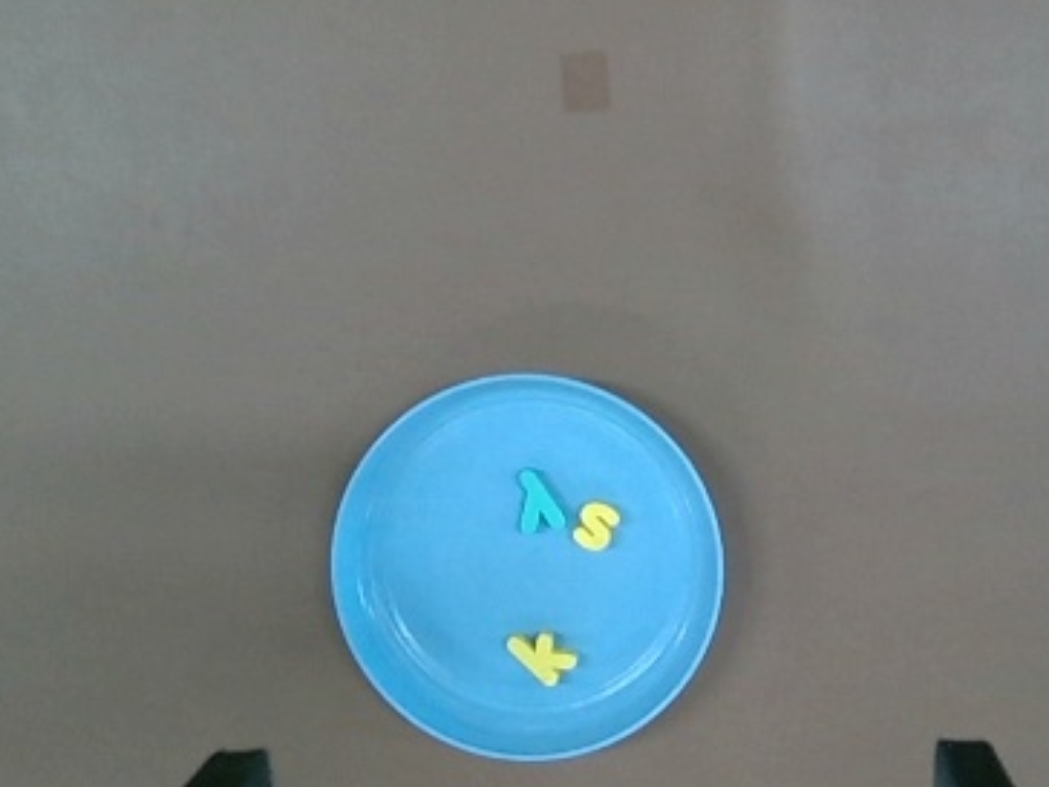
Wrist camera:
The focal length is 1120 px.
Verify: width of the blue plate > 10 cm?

yes

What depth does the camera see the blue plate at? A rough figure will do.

58 cm

